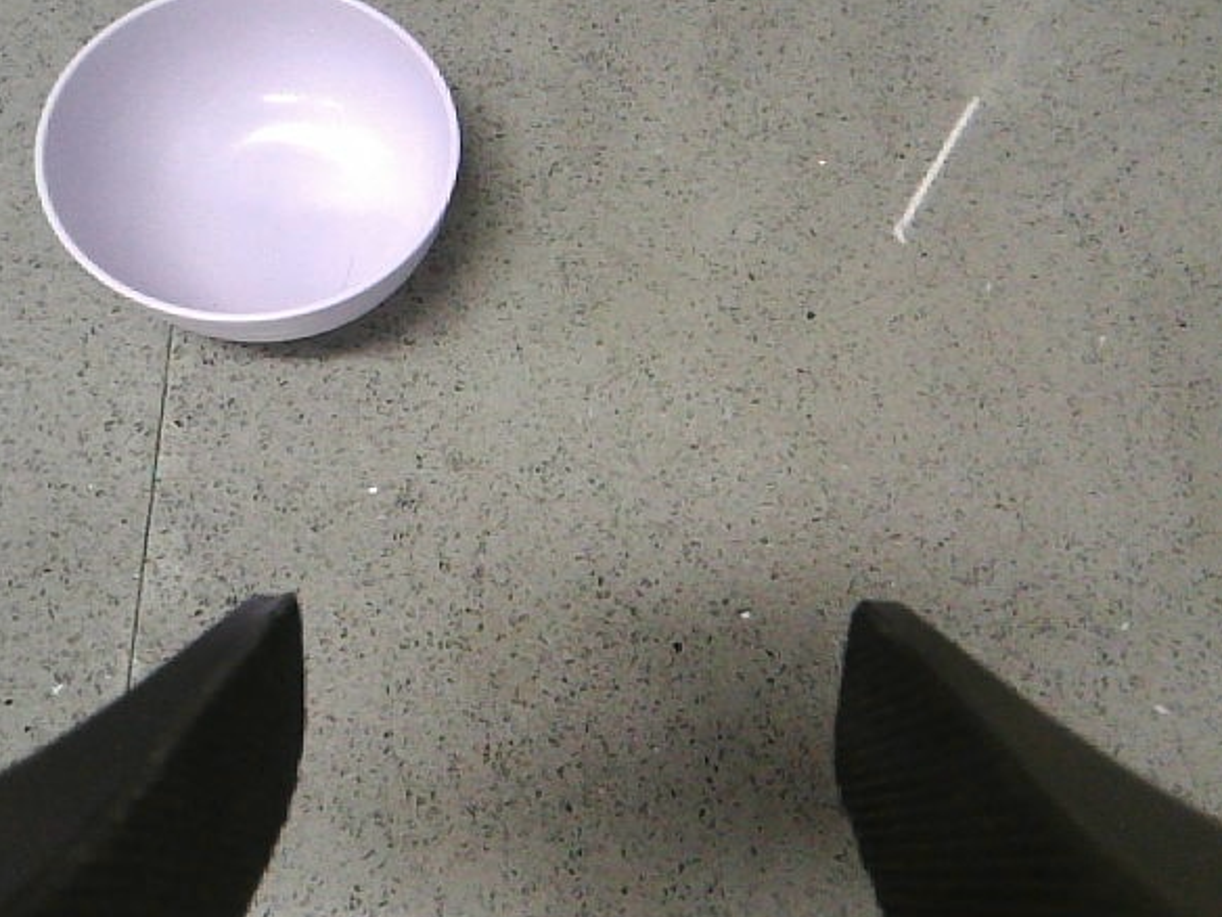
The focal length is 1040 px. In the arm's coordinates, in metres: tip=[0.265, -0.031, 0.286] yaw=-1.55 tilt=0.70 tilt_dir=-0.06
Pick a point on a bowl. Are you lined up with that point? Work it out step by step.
Bowl: pixel (250, 149)
Going straight down, the gripper lands at: (518, 736)
Offset right in the picture ≈ -0.107 m
Offset up in the picture ≈ 0.208 m
Picture right, in the arm's axes = (cos(yaw), sin(yaw)) = (cos(-1.55), sin(-1.55)) = (0.021, -1.000)
Picture up, in the arm's axes = (-sin(yaw), cos(yaw)) = (1.000, 0.021)
Move = offset right × picture right + offset up × picture up = -0.107 × (0.021, -1.000) + 0.208 × (1.000, 0.021) = (0.206, 0.111) m
Target = tip + move = (0.265, -0.031) + (0.206, 0.111) = (0.471, 0.080) m
Distance to move = √(0.206² + 0.111²) = 0.234 m
Lined up (within 0.02 m)? 0.234 ≥ 0.02, so no
